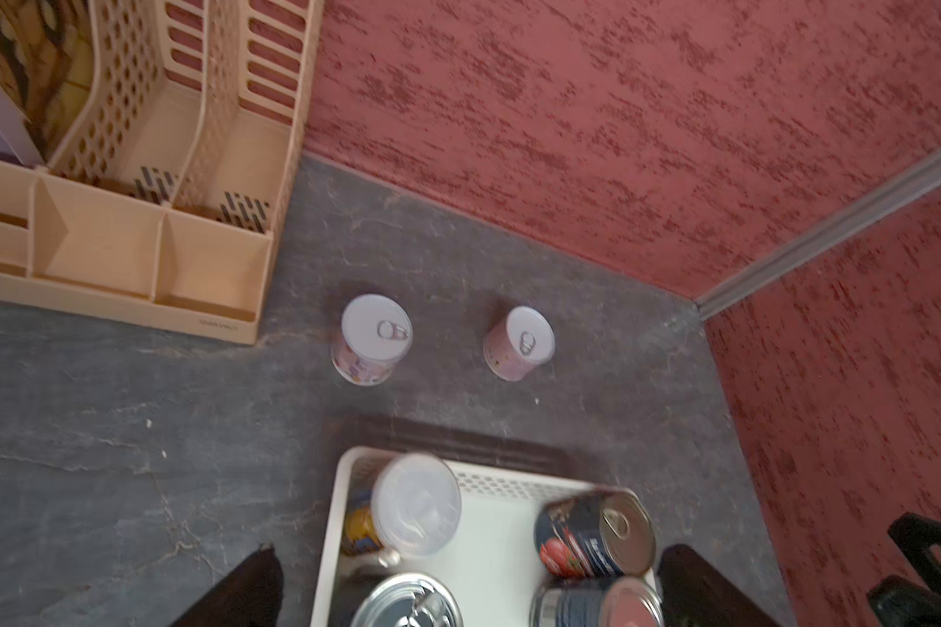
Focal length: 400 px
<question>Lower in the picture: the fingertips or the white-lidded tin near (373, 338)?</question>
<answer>the fingertips</answer>
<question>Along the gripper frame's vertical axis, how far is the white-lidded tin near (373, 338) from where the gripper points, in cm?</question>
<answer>9.9 centimetres down</answer>
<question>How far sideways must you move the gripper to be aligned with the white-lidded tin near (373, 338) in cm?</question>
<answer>9.9 centimetres left</answer>
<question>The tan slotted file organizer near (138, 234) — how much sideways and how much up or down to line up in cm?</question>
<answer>29.4 centimetres left / 0.6 centimetres up</answer>
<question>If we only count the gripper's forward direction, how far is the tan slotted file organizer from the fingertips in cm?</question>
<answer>29.5 centimetres</answer>
